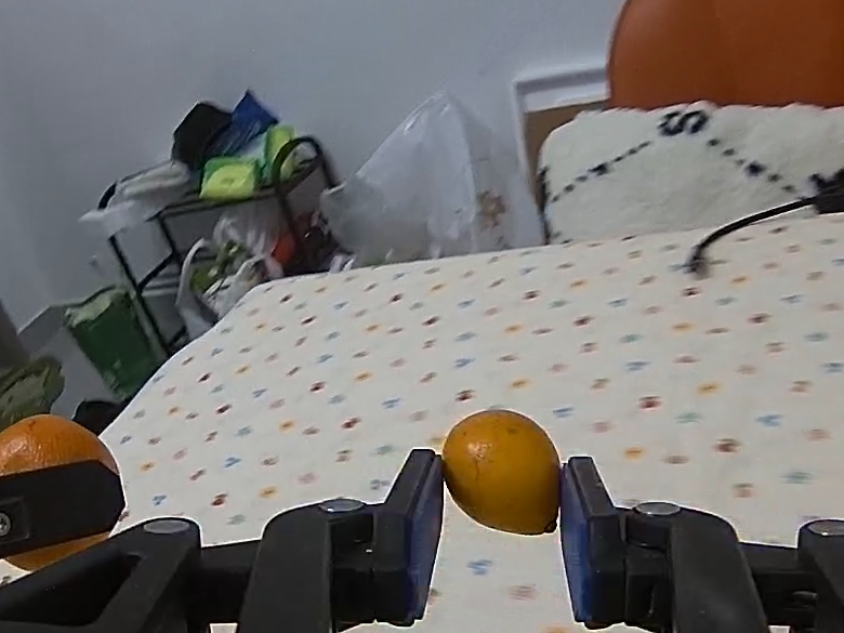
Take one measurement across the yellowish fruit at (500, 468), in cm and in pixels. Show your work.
Physical span ≈ 2.1 cm
Edges: (500, 410), (500, 530)
Apparent span = 530 − 410 = 120 px
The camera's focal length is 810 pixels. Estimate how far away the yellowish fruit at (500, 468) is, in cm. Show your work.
Depth = focal length × physical span / apparent span = 810 × 2.1 / 120 = 14.2 cm
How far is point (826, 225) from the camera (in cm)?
42.1
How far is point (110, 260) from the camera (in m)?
2.058
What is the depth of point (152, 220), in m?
2.037
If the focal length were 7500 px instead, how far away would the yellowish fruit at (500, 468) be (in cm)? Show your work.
Depth = focal length × physical span / apparent span = 7500 × 2.1 / 120 = 131.2 cm
